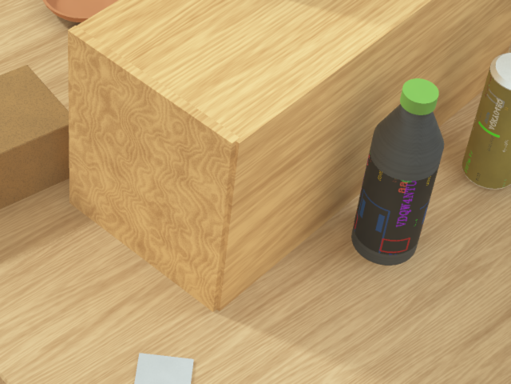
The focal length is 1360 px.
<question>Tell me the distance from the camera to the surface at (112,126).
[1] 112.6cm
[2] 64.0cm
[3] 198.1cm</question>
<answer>1</answer>
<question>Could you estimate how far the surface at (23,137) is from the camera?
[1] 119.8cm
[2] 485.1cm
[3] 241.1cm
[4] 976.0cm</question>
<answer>1</answer>
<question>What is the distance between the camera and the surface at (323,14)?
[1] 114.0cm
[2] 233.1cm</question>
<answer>1</answer>
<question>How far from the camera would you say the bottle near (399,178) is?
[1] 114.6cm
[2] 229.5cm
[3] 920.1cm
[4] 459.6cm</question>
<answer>1</answer>
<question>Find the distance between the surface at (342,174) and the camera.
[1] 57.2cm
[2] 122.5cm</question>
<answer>2</answer>
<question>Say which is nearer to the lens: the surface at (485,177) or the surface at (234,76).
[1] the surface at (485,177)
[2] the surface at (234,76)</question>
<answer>2</answer>
